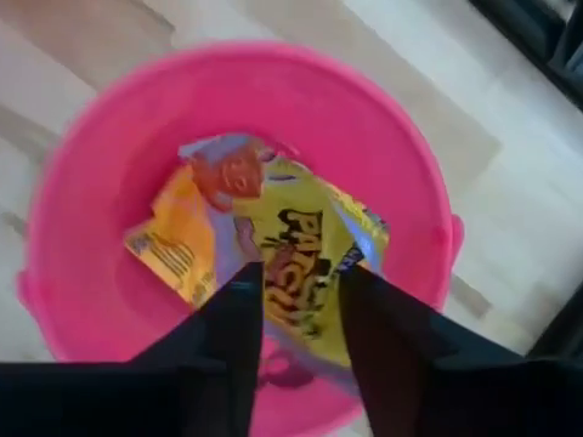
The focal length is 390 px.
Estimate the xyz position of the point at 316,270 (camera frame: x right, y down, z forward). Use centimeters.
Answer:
(0.7, 1.4, 10.7)

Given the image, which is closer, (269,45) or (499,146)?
(269,45)

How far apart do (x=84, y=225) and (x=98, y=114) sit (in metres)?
0.05

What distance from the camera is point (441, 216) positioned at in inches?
5.83

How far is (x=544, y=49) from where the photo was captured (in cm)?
25.0

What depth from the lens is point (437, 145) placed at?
263 millimetres

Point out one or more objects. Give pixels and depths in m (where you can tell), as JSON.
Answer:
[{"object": "yellow packet", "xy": [281, 262], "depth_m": 0.111}, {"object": "pink bucket", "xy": [129, 158]}]

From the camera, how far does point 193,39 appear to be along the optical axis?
0.23 m

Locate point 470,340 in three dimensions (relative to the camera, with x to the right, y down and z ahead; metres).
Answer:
(0.030, 0.020, 0.067)

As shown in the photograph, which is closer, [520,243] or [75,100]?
[75,100]

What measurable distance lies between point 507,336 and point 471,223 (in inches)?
3.56

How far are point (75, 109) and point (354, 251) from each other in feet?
0.65

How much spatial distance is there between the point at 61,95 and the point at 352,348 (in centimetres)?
22.0

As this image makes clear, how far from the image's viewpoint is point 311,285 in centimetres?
10.7

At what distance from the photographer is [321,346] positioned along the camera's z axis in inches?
4.26

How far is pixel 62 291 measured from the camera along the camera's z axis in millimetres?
136

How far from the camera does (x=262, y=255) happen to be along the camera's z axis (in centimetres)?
11.3

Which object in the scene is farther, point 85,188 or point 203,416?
point 85,188
